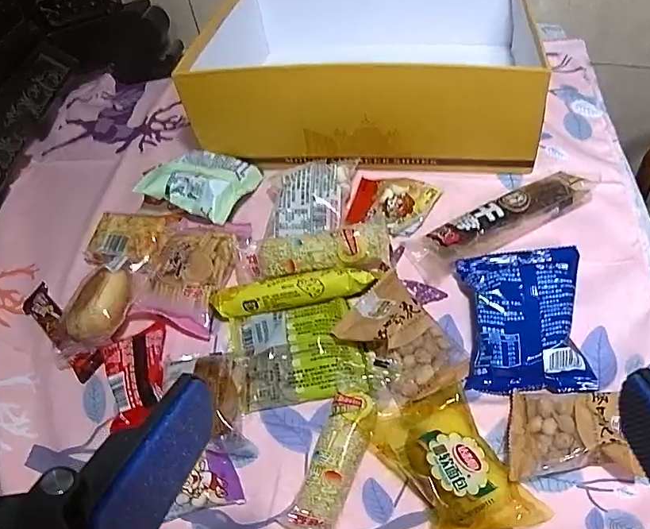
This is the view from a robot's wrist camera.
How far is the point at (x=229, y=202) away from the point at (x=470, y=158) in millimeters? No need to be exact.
220
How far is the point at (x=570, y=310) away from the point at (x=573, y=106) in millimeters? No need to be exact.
281
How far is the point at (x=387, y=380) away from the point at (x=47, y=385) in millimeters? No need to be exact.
306
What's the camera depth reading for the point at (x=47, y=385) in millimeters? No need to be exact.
385
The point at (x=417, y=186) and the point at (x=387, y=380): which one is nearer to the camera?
point at (x=387, y=380)
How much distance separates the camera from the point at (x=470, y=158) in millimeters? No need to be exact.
419
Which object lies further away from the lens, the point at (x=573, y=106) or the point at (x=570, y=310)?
point at (x=573, y=106)
